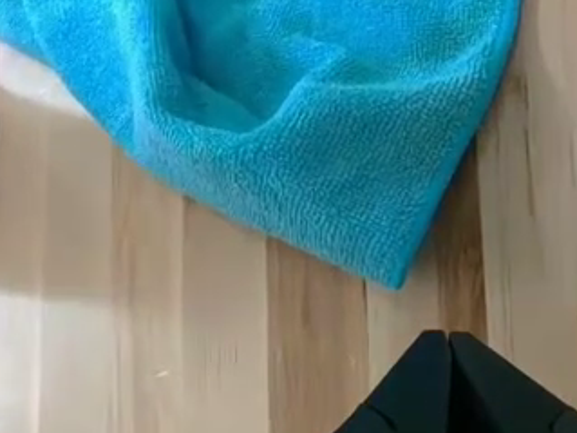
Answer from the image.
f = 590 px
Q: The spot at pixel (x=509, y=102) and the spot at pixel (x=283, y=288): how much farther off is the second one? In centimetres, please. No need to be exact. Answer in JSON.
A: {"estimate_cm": 4}
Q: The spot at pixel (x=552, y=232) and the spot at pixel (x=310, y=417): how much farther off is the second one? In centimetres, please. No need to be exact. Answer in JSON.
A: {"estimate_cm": 4}
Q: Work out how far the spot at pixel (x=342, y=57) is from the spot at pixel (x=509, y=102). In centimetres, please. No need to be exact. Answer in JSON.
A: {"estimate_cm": 6}
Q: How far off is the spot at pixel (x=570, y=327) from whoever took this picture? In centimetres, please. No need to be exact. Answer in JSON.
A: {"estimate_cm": 17}
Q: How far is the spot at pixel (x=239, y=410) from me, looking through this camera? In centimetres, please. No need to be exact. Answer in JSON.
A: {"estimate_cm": 23}
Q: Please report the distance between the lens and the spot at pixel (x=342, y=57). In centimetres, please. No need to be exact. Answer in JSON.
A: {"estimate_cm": 22}
